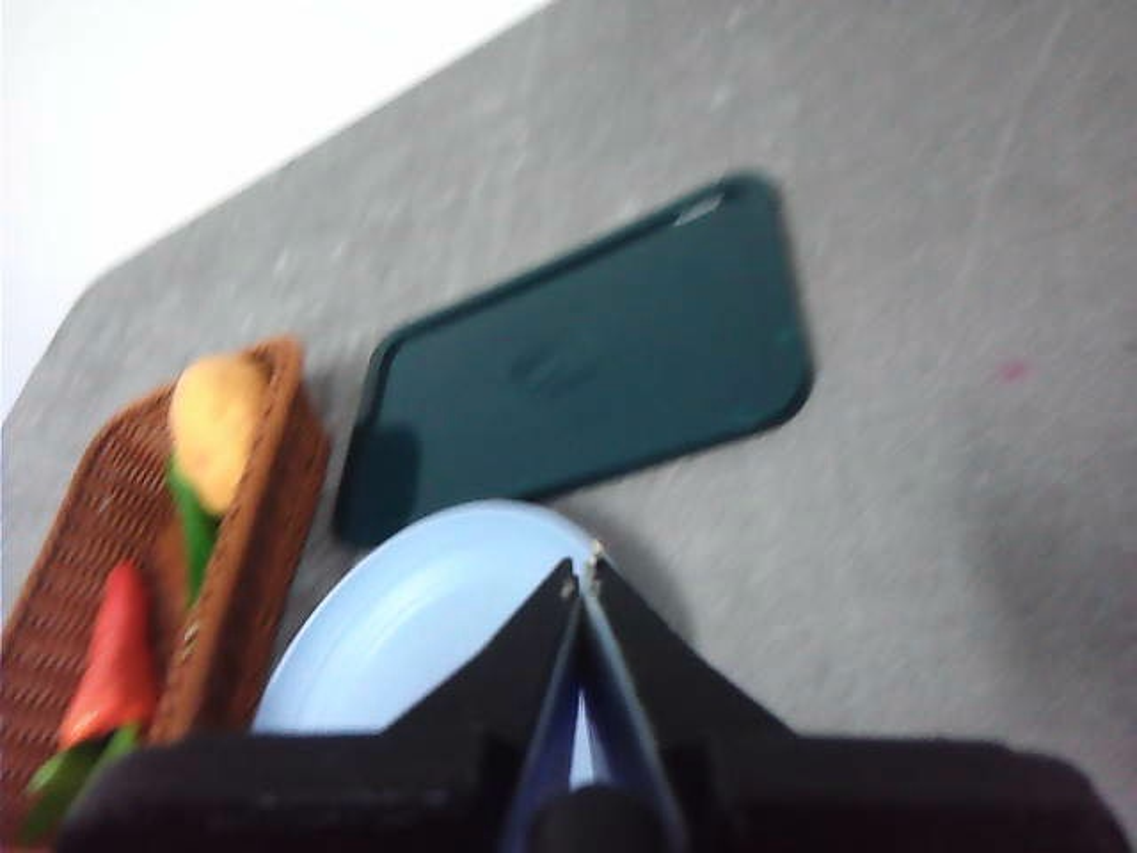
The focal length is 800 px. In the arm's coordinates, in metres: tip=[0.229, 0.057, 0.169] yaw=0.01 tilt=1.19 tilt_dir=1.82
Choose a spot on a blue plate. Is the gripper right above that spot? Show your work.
Blue plate: at (400, 629)
Spot straight below the gripper: below the picture
Gap right in the picture ≈ -0.188 m
Gap up in the picture ≈ 0.123 m
Picture right, in the arm's axes = (cos(yaw), sin(yaw)) = (cos(0.01), sin(0.01)) = (1.000, 0.010)
Picture up, in the arm's axes = (-sin(yaw), cos(yaw)) = (-0.010, 1.000)
Move = gap right * picture right + gap up * picture up = -0.188 * (1.000, 0.010) + 0.123 * (-0.010, 1.000) = (-0.189, 0.121) m
New position = tip + move = (0.229, 0.057) + (-0.189, 0.121) = (0.040, 0.178) m
Length of the move = sqrt((-0.189)^2 + 0.121^2) = 0.224 m
Lined up (within 0.02 m)? 0.224 >= 0.02, so no
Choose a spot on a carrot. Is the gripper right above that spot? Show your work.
Carrot: at (116, 663)
Spot straight below the gripper: below the picture
Gap right in the picture ≈ -0.362 m
Gap up in the picture ≈ 0.137 m
Picture right, in the arm's axes = (cos(yaw), sin(yaw)) = (cos(0.01), sin(0.01)) = (1.000, 0.010)
Picture up, in the arm's axes = (-sin(yaw), cos(yaw)) = (-0.010, 1.000)
Move = gap right * picture right + gap up * picture up = -0.362 * (1.000, 0.010) + 0.137 * (-0.010, 1.000) = (-0.363, 0.133) m
New position = tip + move = (0.229, 0.057) + (-0.363, 0.133) = (-0.134, 0.190) m
Length of the move = sqrt((-0.363)^2 + 0.133^2) = 0.387 m
Lined up (within 0.02 m)? 0.387 >= 0.02, so no
